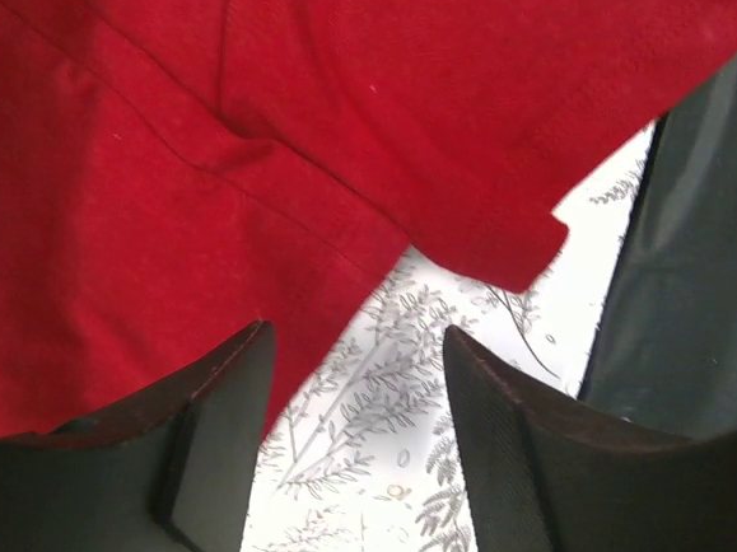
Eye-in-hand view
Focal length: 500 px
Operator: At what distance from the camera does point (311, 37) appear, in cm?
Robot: roughly 15.5 cm
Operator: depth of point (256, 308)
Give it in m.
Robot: roughly 0.182 m
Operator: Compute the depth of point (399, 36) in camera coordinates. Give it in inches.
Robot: roughly 6.1 in
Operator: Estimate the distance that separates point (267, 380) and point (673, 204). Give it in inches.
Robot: roughly 5.8 in
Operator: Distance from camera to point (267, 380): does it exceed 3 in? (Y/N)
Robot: Y
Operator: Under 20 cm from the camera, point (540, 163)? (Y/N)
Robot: Y
